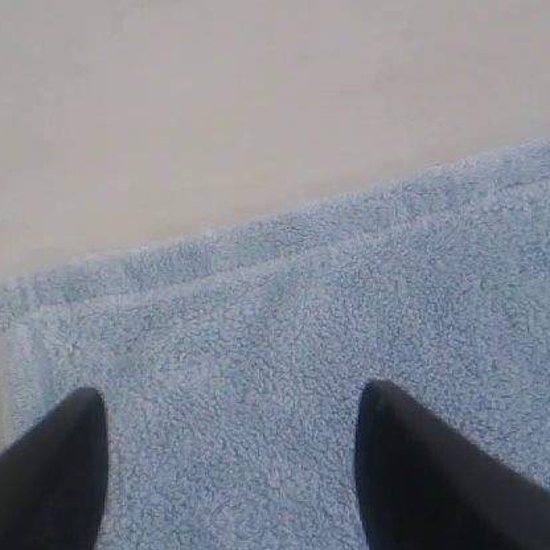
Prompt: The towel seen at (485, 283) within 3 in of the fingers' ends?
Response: Nope.

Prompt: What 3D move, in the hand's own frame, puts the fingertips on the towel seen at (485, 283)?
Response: 4.1 in right / 0.8 in down / 6.0 in forward.

